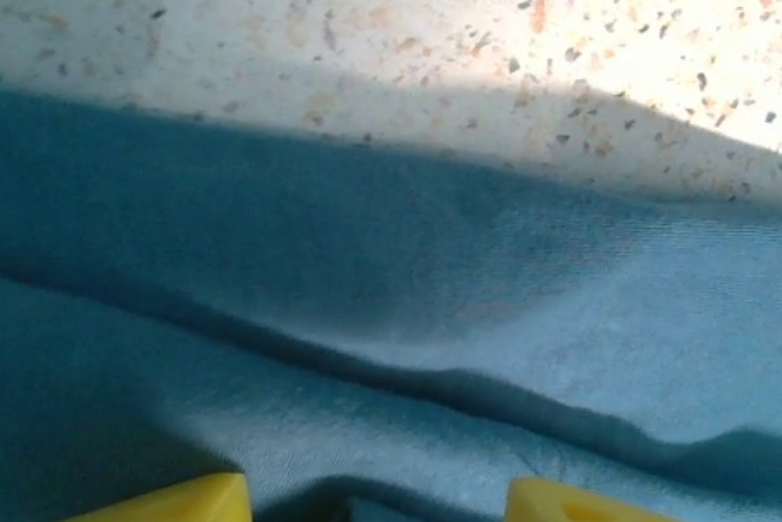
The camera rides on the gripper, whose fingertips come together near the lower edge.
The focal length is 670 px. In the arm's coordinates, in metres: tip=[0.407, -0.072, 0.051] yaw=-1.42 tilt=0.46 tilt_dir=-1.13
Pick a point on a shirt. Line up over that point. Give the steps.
Shirt: pixel (507, 300)
Where the gripper would land: (340, 456)
Offset right in the picture ≈ 0.034 m
Offset up in the picture ≈ 0.018 m
Picture right, in the arm's axes = (cos(yaw), sin(yaw)) = (cos(-1.42), sin(-1.42)) = (0.150, -0.989)
Picture up, in the arm's axes = (-sin(yaw), cos(yaw)) = (0.989, 0.150)
Move = offset right × picture right + offset up × picture up = 0.034 × (0.150, -0.989) + 0.018 × (0.989, 0.150) = (0.023, -0.031) m
Target = tip + move = (0.407, -0.072) + (0.023, -0.031) = (0.430, -0.103) m
Length of the move = √(0.023² + (-0.031)²) = 0.039 m
Lined up before the move (within 0.02 m)? 0.039 ≥ 0.02, so no
